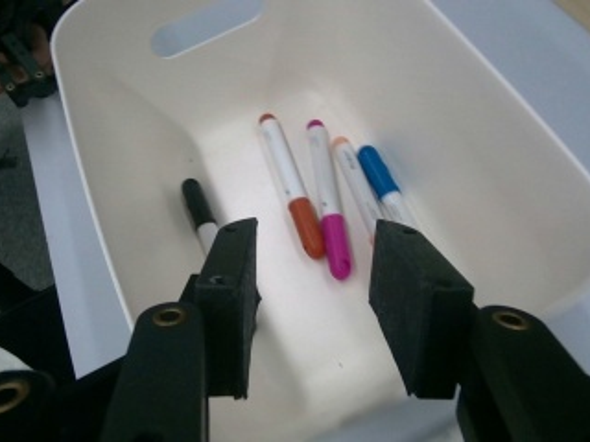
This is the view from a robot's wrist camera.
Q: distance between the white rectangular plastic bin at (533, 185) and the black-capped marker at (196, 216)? Approximately 217 mm
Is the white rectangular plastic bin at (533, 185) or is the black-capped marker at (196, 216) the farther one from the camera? The black-capped marker
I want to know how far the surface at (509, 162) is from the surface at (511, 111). Approximately 26 mm
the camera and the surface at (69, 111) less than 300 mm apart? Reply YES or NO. YES
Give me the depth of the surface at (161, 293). Approximately 199 mm
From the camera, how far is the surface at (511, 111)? Approximately 175 mm
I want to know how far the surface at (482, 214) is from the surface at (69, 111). Approximately 226 mm
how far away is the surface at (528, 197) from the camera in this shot Approximately 188 mm
